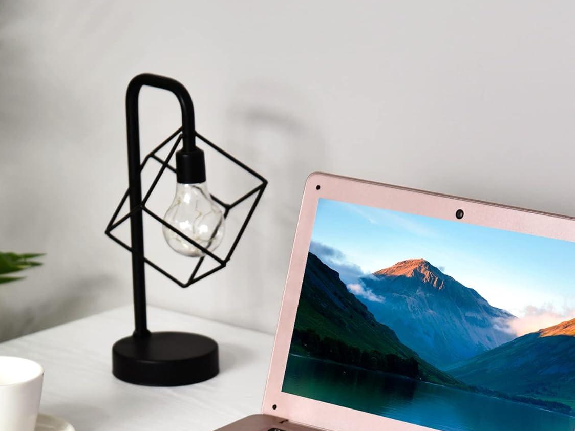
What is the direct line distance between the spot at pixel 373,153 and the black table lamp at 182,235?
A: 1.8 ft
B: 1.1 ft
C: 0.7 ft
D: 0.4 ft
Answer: C
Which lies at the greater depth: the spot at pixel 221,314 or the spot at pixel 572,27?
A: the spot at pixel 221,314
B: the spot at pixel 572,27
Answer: A
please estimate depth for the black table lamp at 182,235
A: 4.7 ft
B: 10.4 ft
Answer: A
